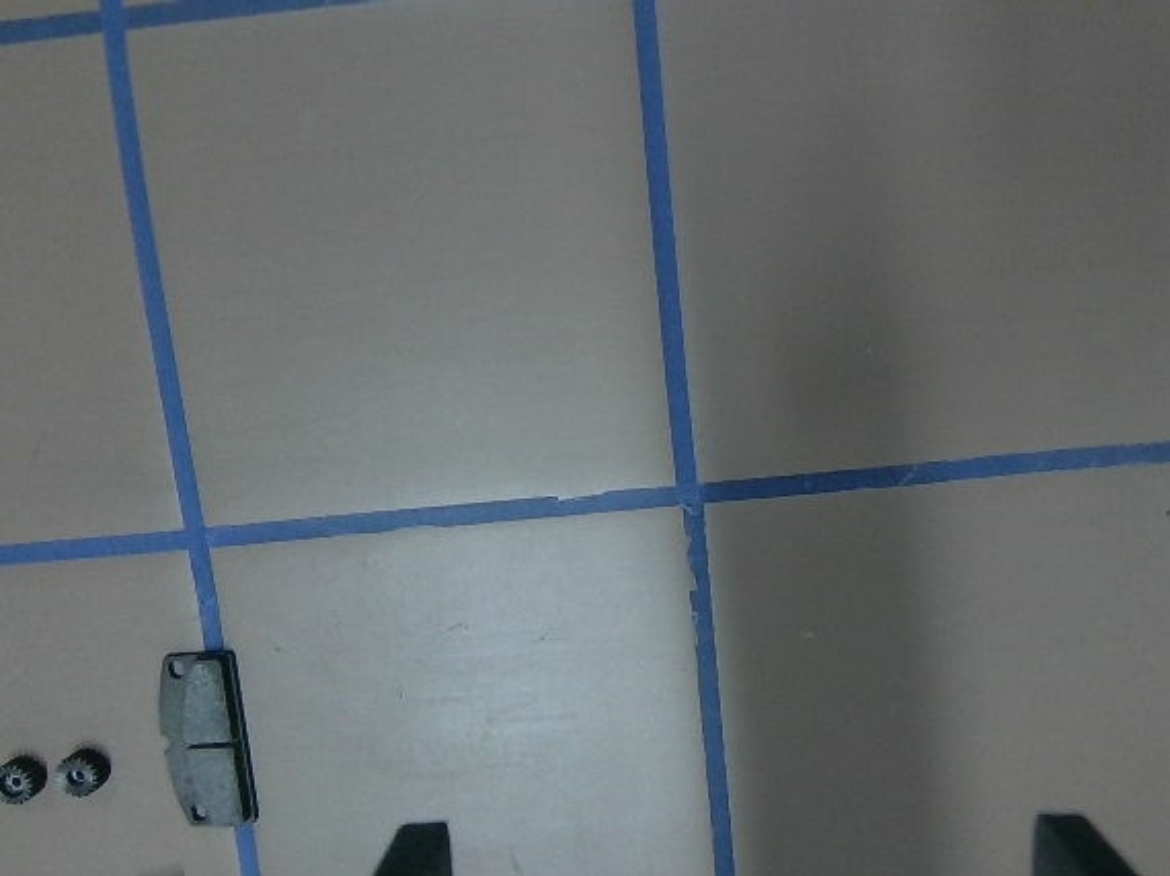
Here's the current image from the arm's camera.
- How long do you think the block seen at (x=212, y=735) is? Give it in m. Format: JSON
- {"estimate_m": 0.088}
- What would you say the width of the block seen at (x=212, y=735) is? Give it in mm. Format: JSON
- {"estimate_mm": 43}
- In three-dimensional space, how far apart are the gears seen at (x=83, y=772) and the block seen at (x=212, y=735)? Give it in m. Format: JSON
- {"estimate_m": 0.076}
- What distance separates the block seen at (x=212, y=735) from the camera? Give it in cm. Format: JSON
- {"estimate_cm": 46.3}
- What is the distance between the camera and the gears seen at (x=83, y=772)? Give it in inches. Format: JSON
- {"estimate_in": 18.8}
